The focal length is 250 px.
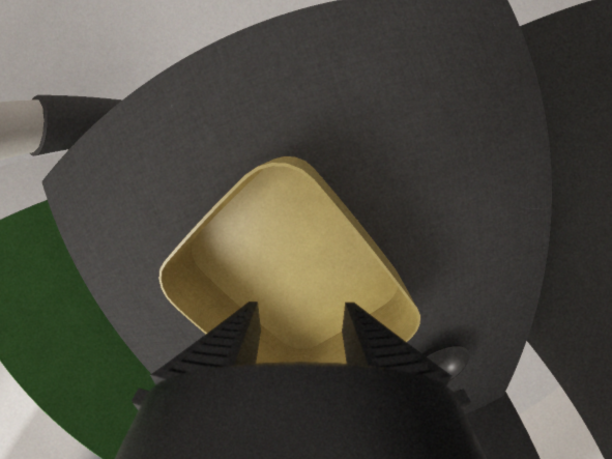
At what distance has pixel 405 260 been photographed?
242 millimetres

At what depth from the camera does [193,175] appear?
218 millimetres

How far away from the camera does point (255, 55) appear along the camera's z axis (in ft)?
0.586

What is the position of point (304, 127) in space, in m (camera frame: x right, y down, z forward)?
(-0.001, -0.087, 0.202)

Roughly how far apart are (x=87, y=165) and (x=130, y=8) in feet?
4.896

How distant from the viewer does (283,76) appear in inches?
7.31

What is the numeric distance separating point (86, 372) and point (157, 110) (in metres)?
0.537

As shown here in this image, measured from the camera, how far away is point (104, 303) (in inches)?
11.27

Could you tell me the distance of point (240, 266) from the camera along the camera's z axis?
9.71 inches

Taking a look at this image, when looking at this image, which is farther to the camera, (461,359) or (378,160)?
(461,359)

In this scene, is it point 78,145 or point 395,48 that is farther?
point 78,145

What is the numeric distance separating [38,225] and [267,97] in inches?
21.51

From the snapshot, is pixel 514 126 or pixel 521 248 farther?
pixel 521 248

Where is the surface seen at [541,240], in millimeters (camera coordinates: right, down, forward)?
(319, 15, 229)

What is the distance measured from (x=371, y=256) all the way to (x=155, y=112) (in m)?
0.260

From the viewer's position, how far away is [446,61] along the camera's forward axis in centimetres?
17.1

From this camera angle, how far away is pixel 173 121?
7.86 inches
